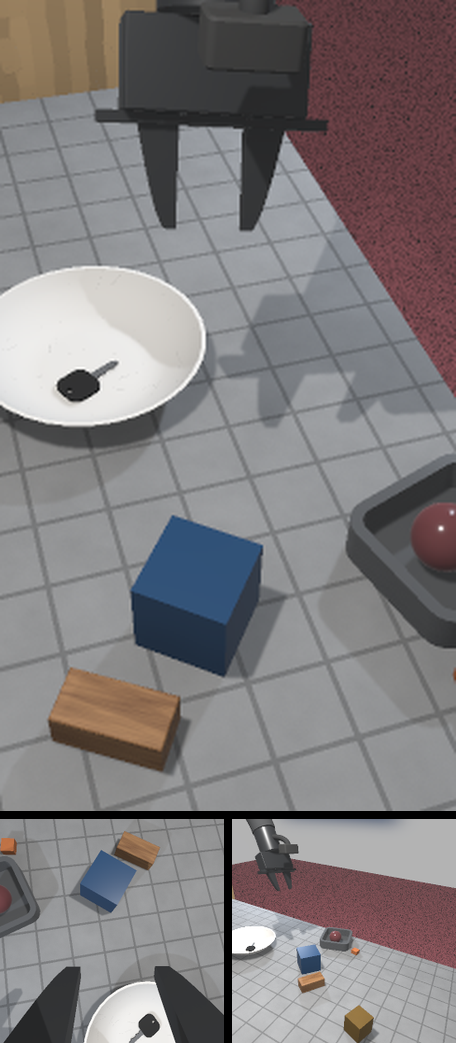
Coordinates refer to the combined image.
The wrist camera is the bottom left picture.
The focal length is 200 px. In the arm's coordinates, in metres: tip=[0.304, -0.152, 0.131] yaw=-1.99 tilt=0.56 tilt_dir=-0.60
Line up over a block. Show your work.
Block: pixel (106, 881)
Going straight down, the gripper lands at: (92, 956)
Offset right in the picture ≈ 0.013 m
Offset up in the picture ≈ 0.100 m
Picture right, in the arm's axes = (cos(yaw), sin(yaw)) = (cos(-1.99), sin(-1.99)) = (-0.407, -0.913)
Picture up, in the arm's axes = (-sin(yaw), cos(yaw)) = (0.913, -0.407)
Move = offset right × picture right + offset up × picture up = 0.013 × (-0.407, -0.913) + 0.100 × (0.913, -0.407) = (0.086, -0.053) m
Target = tip + move = (0.304, -0.152) + (0.086, -0.053) = (0.390, -0.205) m
Length of the move = √(0.086² + (-0.053)²) = 0.101 m
Lined up before moving (within 0.02 m)? 0.101 ≥ 0.02, so no
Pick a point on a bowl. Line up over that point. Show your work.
Bowl: pixel (124, 1026)
Going straight down, the gripper lands at: (92, 956)
Offset right in the picture ≈ 0.045 m
Offset up in the picture ≈ -0.098 m
Picture right, in the arm's axes = (cos(yaw), sin(yaw)) = (cos(-1.99), sin(-1.99)) = (-0.407, -0.913)
Picture up, in the arm's axes = (-sin(yaw), cos(yaw)) = (0.913, -0.407)
Move = offset right × picture right + offset up × picture up = 0.045 × (-0.407, -0.913) + (-0.098) × (0.913, -0.407) = (-0.108, -0.001) m
Target = tip + move = (0.304, -0.152) + (-0.108, -0.001) = (0.196, -0.153) m
Length of the move = √((-0.108)² + (-0.001)²) = 0.108 m
Lined up before moving (within 0.02 m)? 0.108 ≥ 0.02, so no
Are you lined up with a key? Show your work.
Key: pixel (146, 1027)
Going straight down, the gripper lands at: (92, 956)
Offset right in the picture ≈ 0.076 m
Offset up in the picture ≈ -0.100 m
Picture right, in the arm's axes = (cos(yaw), sin(yaw)) = (cos(-1.99), sin(-1.99)) = (-0.407, -0.913)
Picture up, in the arm's axes = (-sin(yaw), cos(yaw)) = (0.913, -0.407)
Move = offset right × picture right + offset up × picture up = 0.076 × (-0.407, -0.913) + (-0.100) × (0.913, -0.407) = (-0.122, -0.029) m
Target = tip + move = (0.304, -0.152) + (-0.122, -0.029) = (0.182, -0.181) m
Length of the move = √((-0.122)² + (-0.029)²) = 0.125 m
Lined up (within 0.02 m)? 0.125 ≥ 0.02, so no
